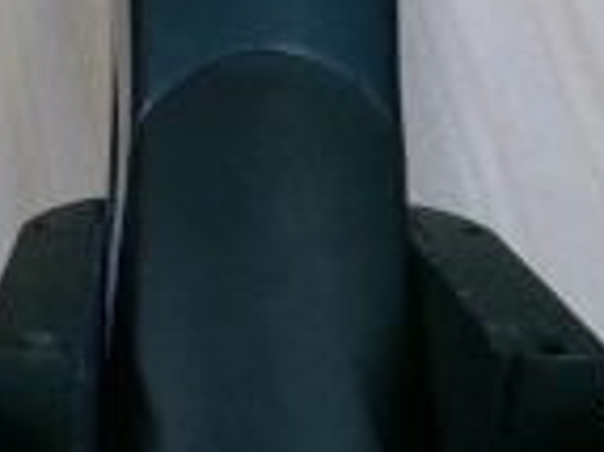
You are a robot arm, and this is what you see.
Query: nearer the camera? the spot at (27,276) or the spot at (521,196)
Result: spot at (27,276)
Query: Estimate how far the spot at (378,411) lies from the spot at (204,234) in the physical scene. Measure in meters. Just the number.
Result: 0.023
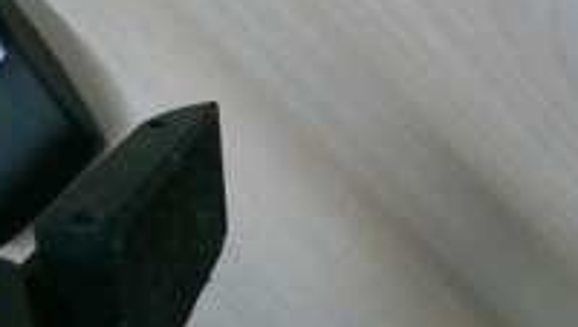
Query: Estimate how far the spot at (247,172) lies from the spot at (559,253) in the physical scene. Measure in meters. Just the number.
Result: 0.078
